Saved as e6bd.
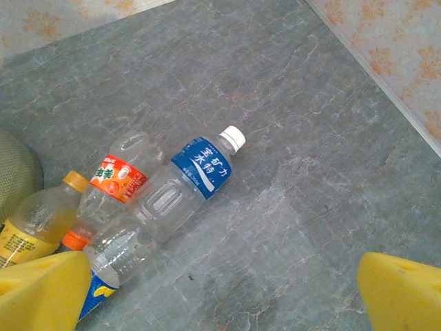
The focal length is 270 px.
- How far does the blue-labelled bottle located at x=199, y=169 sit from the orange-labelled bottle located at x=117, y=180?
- Around 3.8 inches.
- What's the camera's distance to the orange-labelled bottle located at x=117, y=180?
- Around 12.1 inches.
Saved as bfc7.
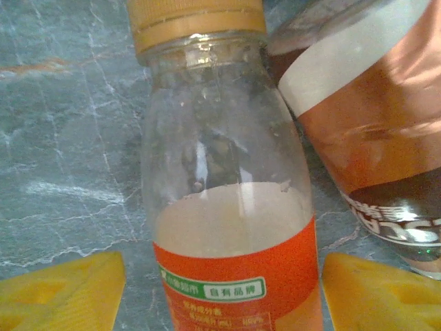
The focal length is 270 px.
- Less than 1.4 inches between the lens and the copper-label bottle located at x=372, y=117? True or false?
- False.
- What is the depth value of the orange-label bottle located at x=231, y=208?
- Around 2.6 inches.
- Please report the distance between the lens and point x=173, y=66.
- Around 2.8 inches.
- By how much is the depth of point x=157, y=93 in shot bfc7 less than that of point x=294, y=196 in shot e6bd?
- 10.6 inches.
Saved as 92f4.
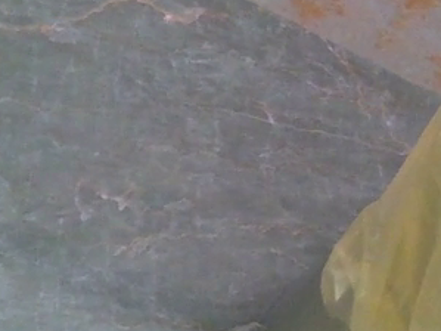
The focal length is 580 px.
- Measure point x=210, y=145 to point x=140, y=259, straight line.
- Around 4.0 inches.
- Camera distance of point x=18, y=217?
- Around 15.2 inches.
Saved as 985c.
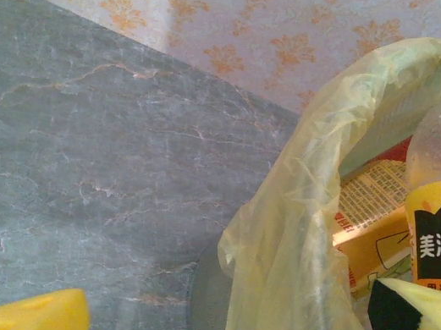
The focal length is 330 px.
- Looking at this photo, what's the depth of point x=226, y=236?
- Around 6.9 inches.
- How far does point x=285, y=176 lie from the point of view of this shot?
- Around 5.0 inches.
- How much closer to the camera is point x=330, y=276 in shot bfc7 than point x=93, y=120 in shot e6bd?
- 12.7 inches.
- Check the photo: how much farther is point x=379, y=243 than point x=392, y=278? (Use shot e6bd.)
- Around 9.4 inches.
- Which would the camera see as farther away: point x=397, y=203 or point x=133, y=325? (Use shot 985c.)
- Point x=133, y=325.
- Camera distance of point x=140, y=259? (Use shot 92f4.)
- Around 15.5 inches.
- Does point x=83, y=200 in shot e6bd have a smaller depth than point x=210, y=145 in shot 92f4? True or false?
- True.
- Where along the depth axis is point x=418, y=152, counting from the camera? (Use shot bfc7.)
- Around 2.5 inches.
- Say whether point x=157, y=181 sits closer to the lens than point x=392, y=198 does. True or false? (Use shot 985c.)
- False.
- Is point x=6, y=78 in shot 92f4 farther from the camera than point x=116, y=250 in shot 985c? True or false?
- True.
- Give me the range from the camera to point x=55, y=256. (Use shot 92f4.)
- Around 15.0 inches.
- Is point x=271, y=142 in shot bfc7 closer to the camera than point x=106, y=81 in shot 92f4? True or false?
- True.
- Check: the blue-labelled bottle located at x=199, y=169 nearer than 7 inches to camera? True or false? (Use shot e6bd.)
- False.
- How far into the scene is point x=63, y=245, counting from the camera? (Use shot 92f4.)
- Around 15.2 inches.
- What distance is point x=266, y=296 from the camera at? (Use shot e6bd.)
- Around 11.8 inches.
